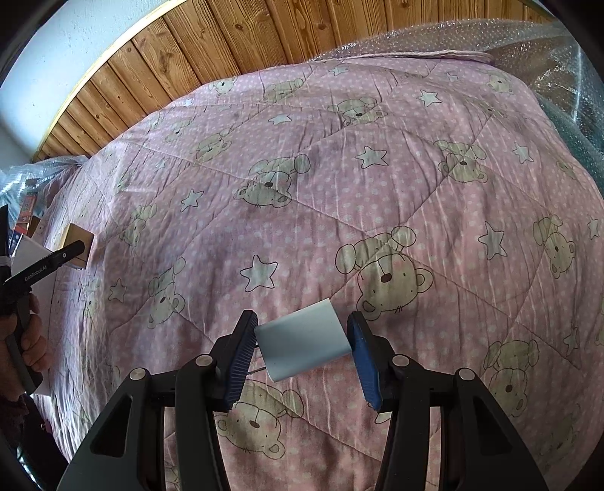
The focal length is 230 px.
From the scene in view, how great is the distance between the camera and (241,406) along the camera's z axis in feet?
0.41

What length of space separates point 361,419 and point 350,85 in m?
0.34

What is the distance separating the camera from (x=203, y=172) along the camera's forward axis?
0.23 metres

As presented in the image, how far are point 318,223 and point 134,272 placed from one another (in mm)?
195

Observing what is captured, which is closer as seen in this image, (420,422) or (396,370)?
(420,422)

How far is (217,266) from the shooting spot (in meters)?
0.17

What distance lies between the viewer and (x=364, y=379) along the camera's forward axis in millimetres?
82

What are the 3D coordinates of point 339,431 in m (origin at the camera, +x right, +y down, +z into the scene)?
(0.022, 0.104, 0.109)

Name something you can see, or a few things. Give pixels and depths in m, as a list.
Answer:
- white charger block (302, 345): 0.105 m

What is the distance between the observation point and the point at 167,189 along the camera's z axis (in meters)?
0.24

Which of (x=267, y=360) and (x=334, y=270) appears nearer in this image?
(x=267, y=360)

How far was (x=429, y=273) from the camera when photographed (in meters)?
0.13

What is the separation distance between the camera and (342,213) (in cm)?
16.5

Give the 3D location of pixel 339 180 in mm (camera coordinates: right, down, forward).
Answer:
(30, -60, 177)

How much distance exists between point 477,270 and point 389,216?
2.93 inches

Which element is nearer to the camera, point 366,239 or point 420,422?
point 420,422

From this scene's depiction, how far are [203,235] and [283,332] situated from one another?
0.12m

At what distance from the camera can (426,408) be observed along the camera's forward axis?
0.05 meters
